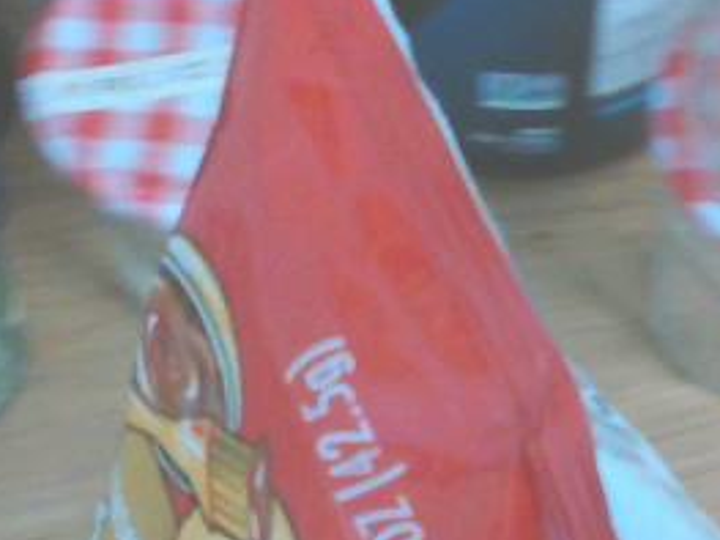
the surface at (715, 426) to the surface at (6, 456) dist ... 20 cm.
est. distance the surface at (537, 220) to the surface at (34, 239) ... 15 cm.
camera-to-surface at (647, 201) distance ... 50 cm.
